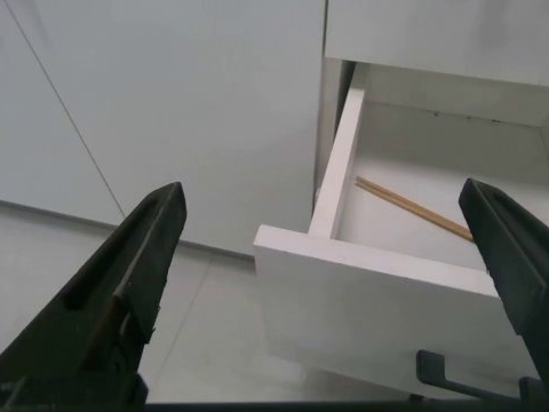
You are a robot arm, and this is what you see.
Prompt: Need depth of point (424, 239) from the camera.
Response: approx. 43.9 cm

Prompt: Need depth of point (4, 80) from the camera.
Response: approx. 54.6 cm

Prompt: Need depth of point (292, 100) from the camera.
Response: approx. 43.4 cm

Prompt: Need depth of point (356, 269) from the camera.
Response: approx. 23.0 cm

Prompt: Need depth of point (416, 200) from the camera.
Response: approx. 48.0 cm

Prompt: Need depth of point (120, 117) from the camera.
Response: approx. 53.3 cm

